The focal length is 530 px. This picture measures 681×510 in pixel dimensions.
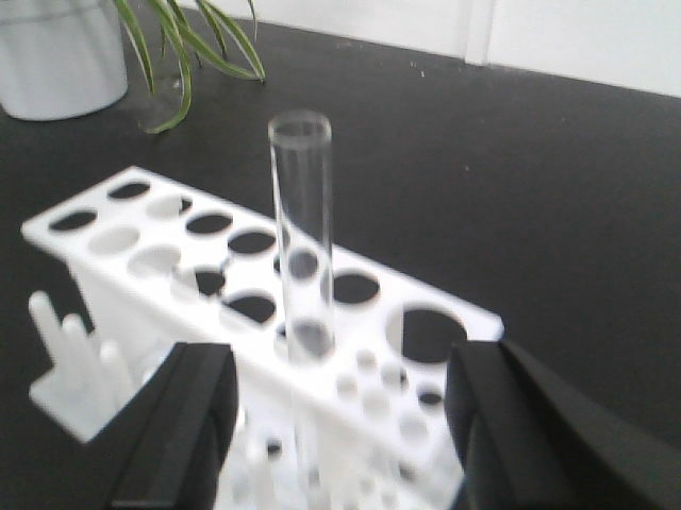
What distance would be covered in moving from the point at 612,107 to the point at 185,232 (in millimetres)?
546

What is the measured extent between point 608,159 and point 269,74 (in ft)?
1.462

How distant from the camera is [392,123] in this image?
0.609 metres

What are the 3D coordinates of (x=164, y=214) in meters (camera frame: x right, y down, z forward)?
(-0.099, -0.013, 0.295)

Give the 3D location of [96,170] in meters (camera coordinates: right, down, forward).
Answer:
(-0.245, -0.067, 0.527)

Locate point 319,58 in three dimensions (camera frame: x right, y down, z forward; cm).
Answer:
(-3.5, -27.0, 79.5)

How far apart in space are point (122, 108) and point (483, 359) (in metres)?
0.625

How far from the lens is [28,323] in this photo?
0.356 metres

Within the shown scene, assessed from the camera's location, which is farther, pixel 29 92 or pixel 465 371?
pixel 29 92

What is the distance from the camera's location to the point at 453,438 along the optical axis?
11.0 cm

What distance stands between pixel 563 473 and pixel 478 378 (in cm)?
2.4

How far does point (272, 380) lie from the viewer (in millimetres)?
200

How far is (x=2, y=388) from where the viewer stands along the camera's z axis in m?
0.313

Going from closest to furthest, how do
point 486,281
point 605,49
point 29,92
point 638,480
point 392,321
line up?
point 638,480
point 392,321
point 486,281
point 29,92
point 605,49

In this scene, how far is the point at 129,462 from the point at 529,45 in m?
0.709

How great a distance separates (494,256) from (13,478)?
333 mm

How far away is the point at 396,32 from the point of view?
2.539 feet

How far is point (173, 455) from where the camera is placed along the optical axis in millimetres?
78

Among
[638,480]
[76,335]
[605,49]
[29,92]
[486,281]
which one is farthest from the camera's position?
[605,49]

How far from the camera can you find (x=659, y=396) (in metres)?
0.300

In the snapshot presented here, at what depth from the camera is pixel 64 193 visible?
0.492 m

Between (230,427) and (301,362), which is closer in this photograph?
(230,427)
